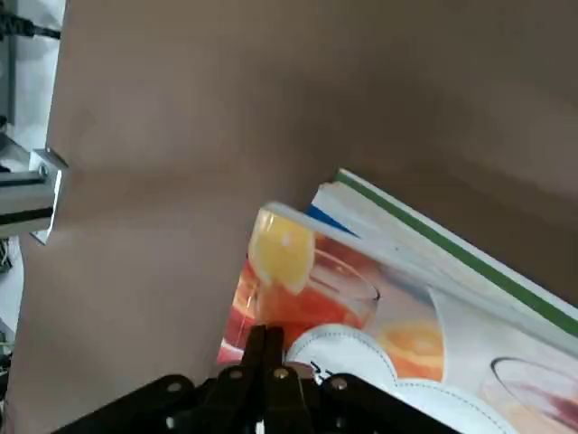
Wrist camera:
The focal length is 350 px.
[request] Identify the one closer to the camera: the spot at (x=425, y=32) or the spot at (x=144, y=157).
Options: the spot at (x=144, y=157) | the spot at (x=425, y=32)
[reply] the spot at (x=425, y=32)
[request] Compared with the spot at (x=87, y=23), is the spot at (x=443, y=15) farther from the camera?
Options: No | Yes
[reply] No
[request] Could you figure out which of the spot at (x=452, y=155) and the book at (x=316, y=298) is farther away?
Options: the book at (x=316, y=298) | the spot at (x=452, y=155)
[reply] the spot at (x=452, y=155)
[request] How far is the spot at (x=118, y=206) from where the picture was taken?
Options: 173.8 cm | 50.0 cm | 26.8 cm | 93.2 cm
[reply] 26.8 cm
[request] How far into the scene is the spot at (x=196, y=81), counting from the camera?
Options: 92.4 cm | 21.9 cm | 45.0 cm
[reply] 21.9 cm
